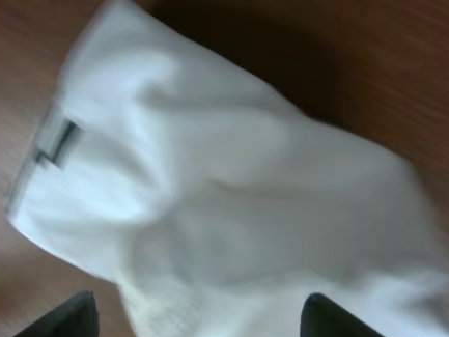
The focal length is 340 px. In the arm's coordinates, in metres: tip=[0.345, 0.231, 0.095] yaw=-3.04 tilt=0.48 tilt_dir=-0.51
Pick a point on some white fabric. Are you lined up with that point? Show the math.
White fabric: pixel (215, 201)
Going straight down, the gripper lands at: (245, 253)
Error right in the picture ≈ -0.015 m
Error up in the picture ≈ 0.020 m
Picture right, in the arm's axes = (cos(yaw), sin(yaw)) = (cos(-3.04), sin(-3.04)) = (-0.995, -0.101)
Picture up, in the arm's axes = (-sin(yaw), cos(yaw)) = (0.101, -0.995)
Move = error right * picture right + error up * picture up = -0.015 * (-0.995, -0.101) + 0.020 * (0.101, -0.995) = (0.017, -0.018) m
New position = tip + move = (0.345, 0.231) + (0.017, -0.018) = (0.362, 0.213) m
Length of the move = sqrt(0.017^2 + (-0.018)^2) = 0.025 m
Lined up (within 0.02 m)? 0.025 >= 0.02, so no
